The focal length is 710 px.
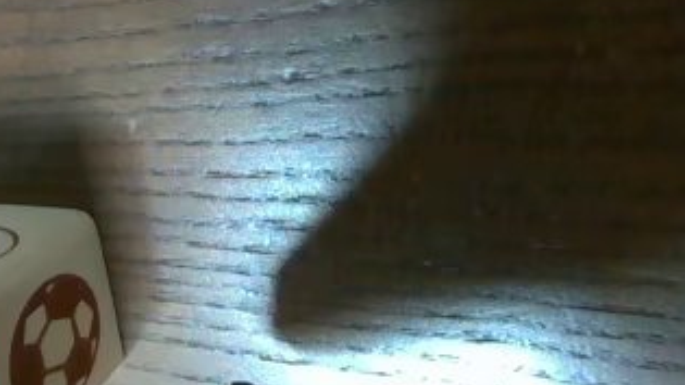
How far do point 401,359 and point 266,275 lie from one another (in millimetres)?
22

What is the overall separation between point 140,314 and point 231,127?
1.51 inches

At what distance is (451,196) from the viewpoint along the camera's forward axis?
9.0cm

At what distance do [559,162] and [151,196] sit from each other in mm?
55

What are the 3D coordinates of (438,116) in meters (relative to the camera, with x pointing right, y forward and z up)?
(0.011, 0.086, 0.009)

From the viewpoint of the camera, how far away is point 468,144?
8.7cm

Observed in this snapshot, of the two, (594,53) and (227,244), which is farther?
(227,244)

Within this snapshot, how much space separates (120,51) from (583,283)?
6.6 centimetres

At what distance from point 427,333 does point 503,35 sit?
4.1 centimetres

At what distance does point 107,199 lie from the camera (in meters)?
0.104

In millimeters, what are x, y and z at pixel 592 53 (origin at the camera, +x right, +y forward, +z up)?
(25, 80, 15)

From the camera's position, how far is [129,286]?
11.0 cm

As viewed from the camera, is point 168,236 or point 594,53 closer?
point 594,53

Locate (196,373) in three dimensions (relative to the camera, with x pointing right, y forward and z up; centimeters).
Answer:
(-2.4, 11.3, -2.9)

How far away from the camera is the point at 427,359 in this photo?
101mm

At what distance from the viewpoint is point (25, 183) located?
107 mm

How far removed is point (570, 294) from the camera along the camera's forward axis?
91 mm

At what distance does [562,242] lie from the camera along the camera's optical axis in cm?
8.9

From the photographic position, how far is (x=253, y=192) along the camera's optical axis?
9.7 centimetres
